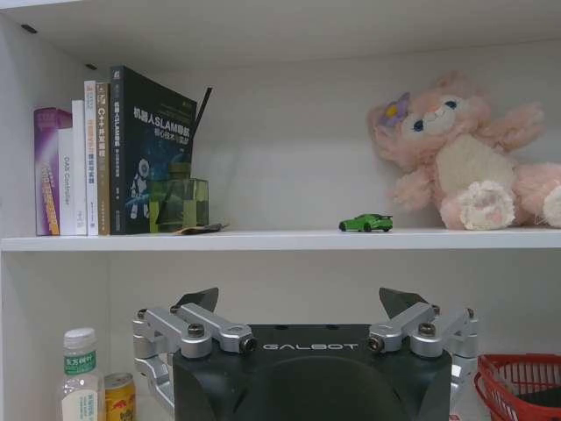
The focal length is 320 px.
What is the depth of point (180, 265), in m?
0.70
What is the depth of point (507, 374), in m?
0.60
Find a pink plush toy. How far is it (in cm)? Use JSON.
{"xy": [460, 158], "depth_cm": 51.5}
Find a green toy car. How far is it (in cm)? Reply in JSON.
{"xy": [365, 223], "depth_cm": 44.8}
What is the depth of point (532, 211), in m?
0.47
